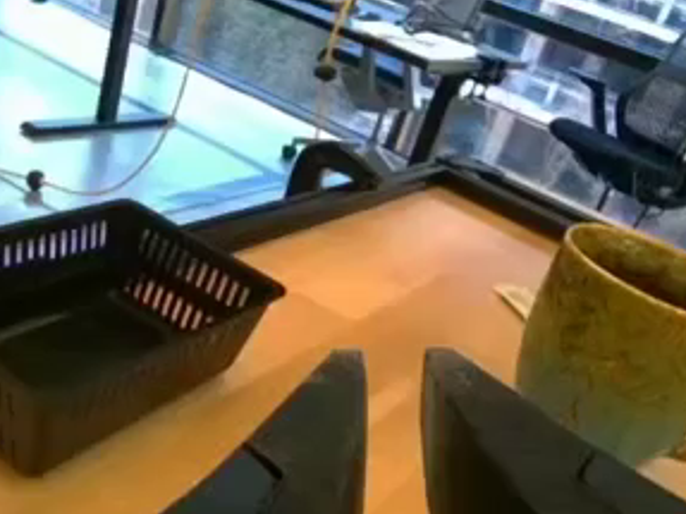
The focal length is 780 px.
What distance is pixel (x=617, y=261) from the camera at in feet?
1.4 feet
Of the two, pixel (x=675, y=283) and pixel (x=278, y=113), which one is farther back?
pixel (x=278, y=113)
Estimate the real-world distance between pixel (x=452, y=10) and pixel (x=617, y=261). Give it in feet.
8.7 feet
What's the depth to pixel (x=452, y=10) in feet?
9.6 feet
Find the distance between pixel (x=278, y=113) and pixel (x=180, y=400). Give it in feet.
11.6 feet
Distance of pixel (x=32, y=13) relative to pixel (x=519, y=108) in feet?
8.8 feet
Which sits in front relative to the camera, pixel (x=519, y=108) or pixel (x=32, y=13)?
pixel (x=519, y=108)
